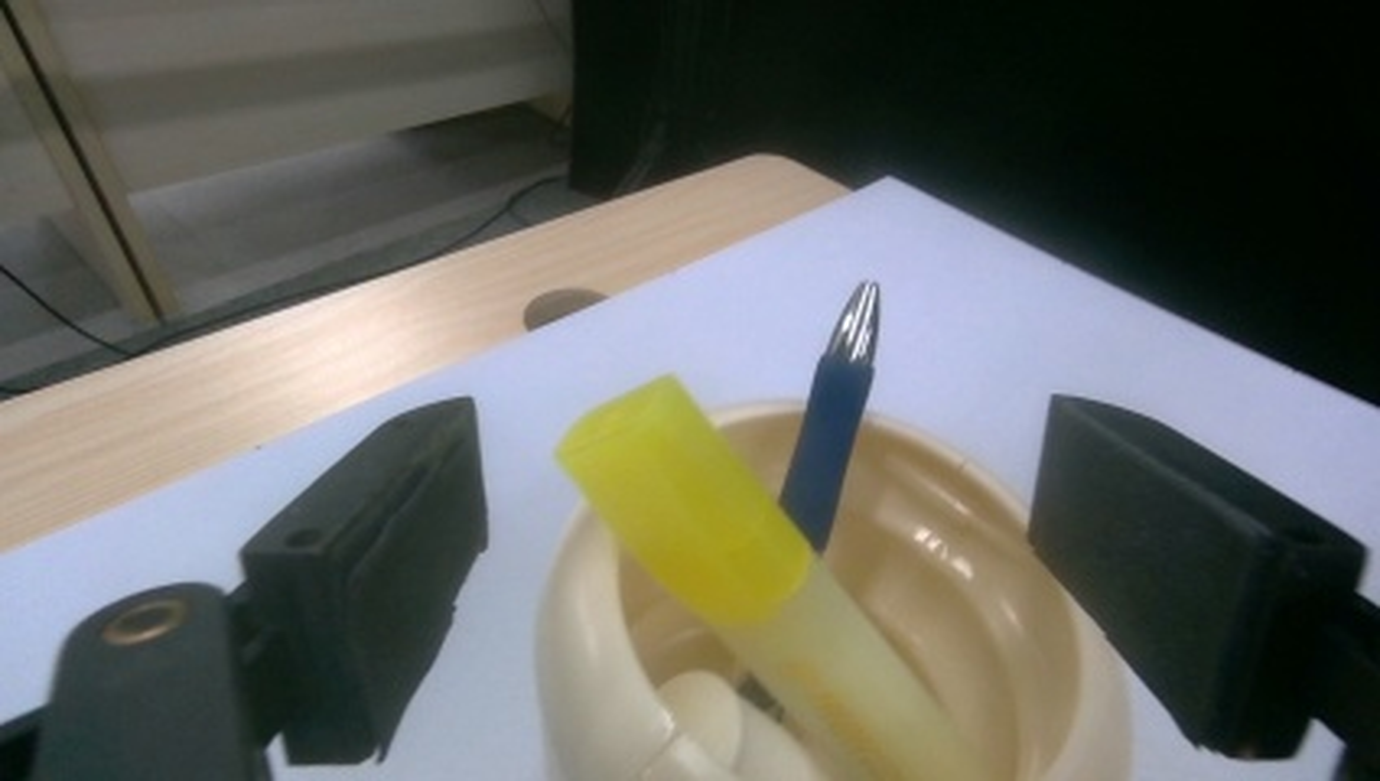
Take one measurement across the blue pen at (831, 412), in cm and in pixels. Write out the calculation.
Real size ≈ 1.1 cm
Endpoints: (808, 406), (861, 420)
Size in the image = √((861 − 808)² + (420 − 406)²) = 55 px
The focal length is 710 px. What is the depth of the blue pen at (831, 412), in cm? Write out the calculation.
Distance from the camera = focal length × real size / size in the image = 710 × 1.1 / 55 = 14.2 cm
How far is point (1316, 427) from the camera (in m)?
0.326
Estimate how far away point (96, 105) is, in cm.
103.5
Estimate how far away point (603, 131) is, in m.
1.490
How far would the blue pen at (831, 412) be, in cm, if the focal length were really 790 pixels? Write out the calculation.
Distance from the camera = focal length × real size / size in the image = 790 × 1.1 / 55 = 15.8 cm
